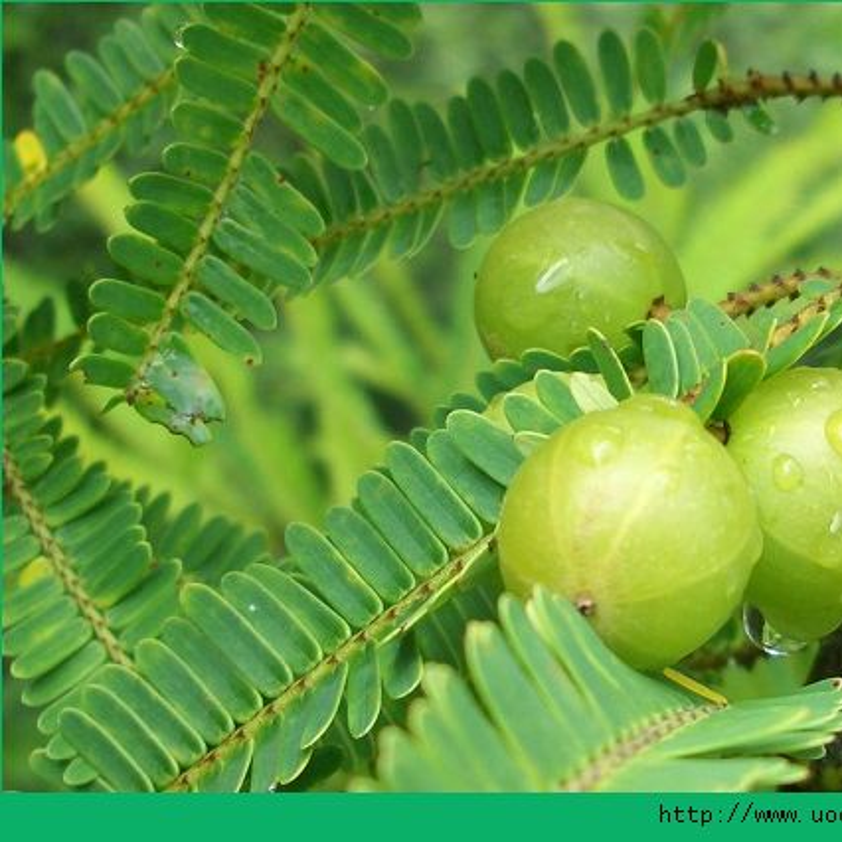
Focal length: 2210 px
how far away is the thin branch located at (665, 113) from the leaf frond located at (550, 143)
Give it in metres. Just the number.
0.016

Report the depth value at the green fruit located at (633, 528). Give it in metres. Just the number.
0.206

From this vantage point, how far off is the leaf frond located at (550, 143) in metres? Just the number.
0.286

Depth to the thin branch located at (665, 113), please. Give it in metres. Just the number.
0.291

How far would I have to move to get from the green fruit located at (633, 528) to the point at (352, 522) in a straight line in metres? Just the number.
0.042

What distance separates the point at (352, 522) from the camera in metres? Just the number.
0.236

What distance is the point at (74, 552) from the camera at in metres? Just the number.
0.269

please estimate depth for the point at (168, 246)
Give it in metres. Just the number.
0.257

